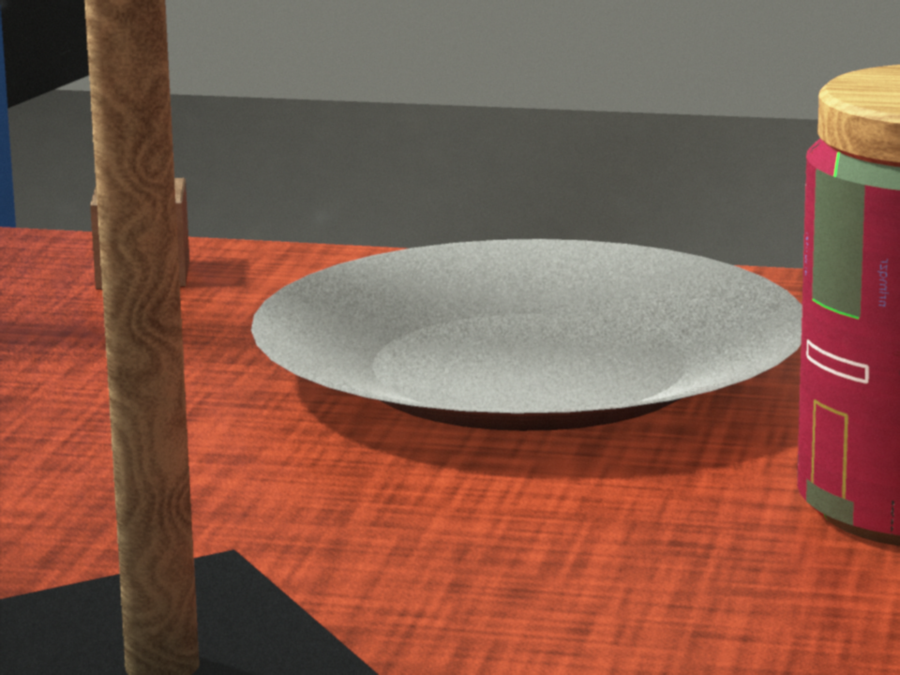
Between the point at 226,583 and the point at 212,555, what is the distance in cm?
2.0

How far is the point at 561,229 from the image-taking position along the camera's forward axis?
442.6 centimetres

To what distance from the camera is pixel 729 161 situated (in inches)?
190.26

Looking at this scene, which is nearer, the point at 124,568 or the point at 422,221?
the point at 124,568

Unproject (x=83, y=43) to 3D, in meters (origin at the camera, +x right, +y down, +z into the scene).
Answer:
(-0.779, -0.625, 5.569)

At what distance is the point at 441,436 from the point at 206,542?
0.110 meters

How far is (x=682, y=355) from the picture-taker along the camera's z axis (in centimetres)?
91.1

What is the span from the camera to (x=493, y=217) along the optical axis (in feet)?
14.759

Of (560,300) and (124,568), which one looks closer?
(124,568)

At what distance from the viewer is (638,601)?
2.379 feet

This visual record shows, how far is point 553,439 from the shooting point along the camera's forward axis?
2.777ft

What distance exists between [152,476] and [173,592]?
3.1cm

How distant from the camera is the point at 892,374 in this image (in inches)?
29.04

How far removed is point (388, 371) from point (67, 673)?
0.877 ft

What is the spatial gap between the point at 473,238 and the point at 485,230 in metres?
0.053

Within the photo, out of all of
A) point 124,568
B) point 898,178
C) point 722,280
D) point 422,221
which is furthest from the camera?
point 422,221

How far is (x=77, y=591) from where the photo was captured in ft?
2.300

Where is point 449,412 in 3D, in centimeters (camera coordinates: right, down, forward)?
(0.0, 2.4, 84.3)

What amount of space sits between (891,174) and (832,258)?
3.2 centimetres

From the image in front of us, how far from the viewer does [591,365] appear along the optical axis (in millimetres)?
903

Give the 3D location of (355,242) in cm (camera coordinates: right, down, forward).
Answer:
(-15.7, -15.9, 437.1)

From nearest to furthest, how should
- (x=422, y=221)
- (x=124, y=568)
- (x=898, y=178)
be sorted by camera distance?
(x=124, y=568)
(x=898, y=178)
(x=422, y=221)
